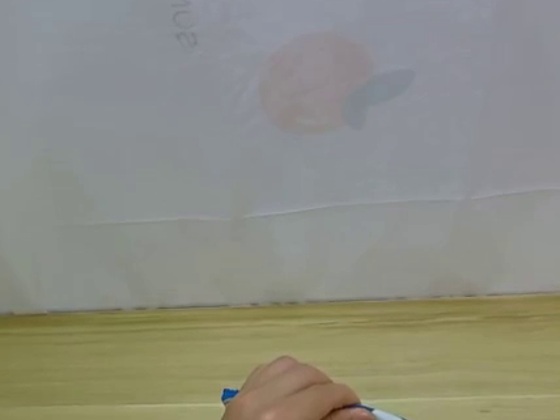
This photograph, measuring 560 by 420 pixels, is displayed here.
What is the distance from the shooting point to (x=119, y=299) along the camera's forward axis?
66.9 centimetres

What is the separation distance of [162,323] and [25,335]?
151mm

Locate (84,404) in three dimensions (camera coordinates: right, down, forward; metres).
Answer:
(-0.192, 0.212, 0.589)

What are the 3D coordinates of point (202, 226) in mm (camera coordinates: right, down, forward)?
(-78, 18, 607)

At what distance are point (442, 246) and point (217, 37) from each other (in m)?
0.33

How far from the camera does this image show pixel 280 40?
0.48 meters

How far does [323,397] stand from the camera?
370 mm

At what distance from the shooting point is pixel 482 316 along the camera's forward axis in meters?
0.65

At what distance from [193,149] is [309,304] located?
0.809 feet

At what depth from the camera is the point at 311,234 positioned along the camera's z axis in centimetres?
61.8

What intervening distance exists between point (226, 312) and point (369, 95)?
0.31 meters

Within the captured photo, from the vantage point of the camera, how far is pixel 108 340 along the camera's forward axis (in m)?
0.65

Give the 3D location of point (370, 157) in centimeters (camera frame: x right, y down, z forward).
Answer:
(8.1, -5.3, 56.0)

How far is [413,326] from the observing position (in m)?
0.64

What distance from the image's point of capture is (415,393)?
58.3 cm

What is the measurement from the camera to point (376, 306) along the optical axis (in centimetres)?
67.1
